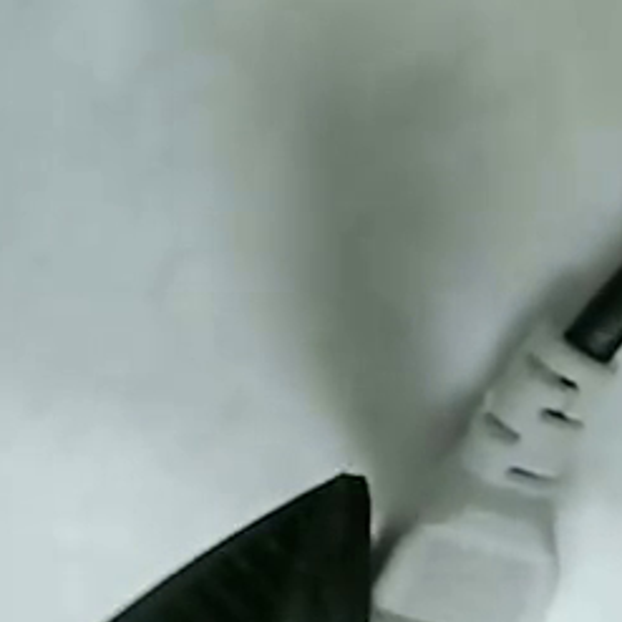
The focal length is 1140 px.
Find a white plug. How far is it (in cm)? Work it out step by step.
Location: (469, 580)
Edge pixels: (415, 524), (558, 573)
Size in the image = √((558 − 415)² + (573 − 524)²) = 151 px
True size ≈ 1.7 cm
Distance from the camera = focal length × true size / size in the image = 1140 × 1.7 / 151 = 12.8 cm
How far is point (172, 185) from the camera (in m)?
0.117
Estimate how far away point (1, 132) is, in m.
0.117
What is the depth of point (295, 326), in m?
0.123
